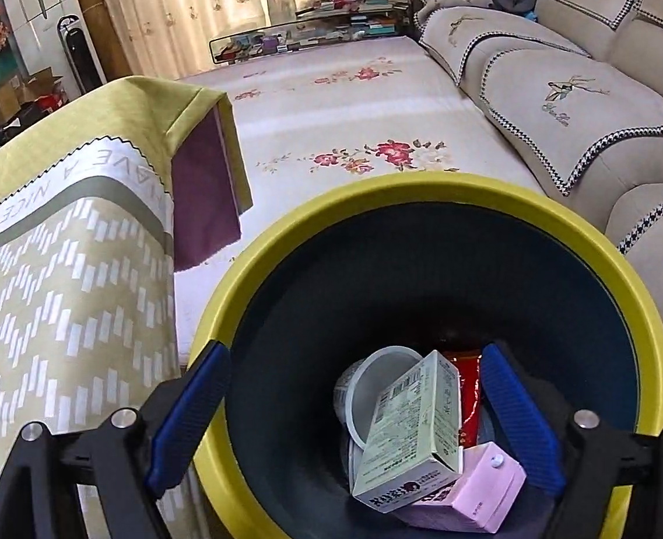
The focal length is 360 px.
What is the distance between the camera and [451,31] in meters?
1.196

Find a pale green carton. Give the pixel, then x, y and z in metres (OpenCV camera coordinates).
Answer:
(411, 430), at (0.050, 0.103, 0.209)

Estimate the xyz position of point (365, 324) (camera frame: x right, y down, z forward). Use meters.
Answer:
(0.025, 0.041, 0.262)

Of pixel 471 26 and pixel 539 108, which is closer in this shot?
pixel 539 108

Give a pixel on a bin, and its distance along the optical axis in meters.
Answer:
[645, 336], 0.123 meters

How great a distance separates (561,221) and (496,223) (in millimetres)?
42

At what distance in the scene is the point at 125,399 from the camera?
12.9 centimetres

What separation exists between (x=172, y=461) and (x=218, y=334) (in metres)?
0.099

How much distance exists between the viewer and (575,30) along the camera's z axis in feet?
3.333

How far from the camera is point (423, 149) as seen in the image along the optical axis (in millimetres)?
1033

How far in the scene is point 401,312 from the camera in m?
0.262

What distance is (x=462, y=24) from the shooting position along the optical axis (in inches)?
44.78

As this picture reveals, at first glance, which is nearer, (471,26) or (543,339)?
(543,339)

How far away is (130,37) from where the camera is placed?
1.963 meters

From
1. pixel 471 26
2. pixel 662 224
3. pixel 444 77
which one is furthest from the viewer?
pixel 444 77

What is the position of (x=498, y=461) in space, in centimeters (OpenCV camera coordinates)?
(9.6, 11.5, 17.3)

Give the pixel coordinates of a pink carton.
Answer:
(476, 500)

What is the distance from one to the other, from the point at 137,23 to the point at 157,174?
8.916 ft

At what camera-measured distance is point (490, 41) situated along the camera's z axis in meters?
0.983

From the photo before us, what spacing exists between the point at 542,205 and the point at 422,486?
0.183 metres
